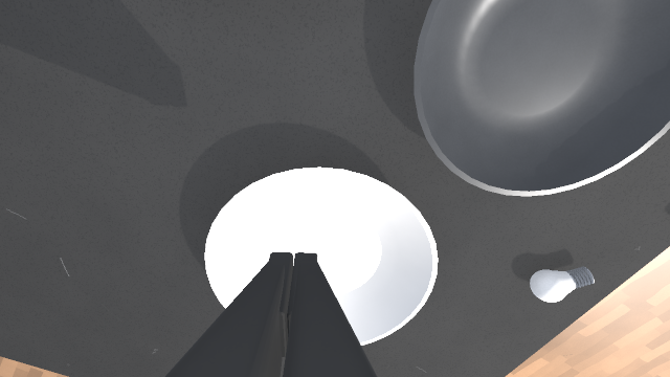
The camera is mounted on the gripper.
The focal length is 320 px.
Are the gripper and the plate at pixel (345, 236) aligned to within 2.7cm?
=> no
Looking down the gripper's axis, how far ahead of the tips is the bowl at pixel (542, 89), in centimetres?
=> roughly 7.2cm
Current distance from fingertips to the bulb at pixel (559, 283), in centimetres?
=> roughly 18.2cm
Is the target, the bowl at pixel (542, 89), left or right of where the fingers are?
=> right
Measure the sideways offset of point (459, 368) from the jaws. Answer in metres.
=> right: 0.123m
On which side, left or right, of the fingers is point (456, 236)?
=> right
